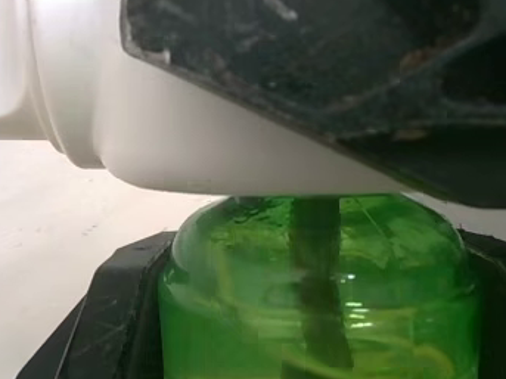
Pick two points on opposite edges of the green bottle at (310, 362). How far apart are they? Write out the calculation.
Physical size: about 3.8 cm
Edge pixels: (164, 365), (476, 360)
Size in pixels = sqrt((476 - 164)^2 + (365 - 360)^2) = 312 px
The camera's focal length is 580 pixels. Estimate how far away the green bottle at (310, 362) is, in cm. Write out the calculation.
Depth = focal length * physical size / size in pixels = 580 * 3.8 / 312 = 7.1 cm
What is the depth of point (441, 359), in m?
0.067
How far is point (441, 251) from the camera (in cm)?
7.1
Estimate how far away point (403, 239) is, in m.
0.070
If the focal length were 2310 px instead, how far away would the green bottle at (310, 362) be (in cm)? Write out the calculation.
Depth = focal length * physical size / size in pixels = 2310 * 3.8 / 312 = 28.1 cm
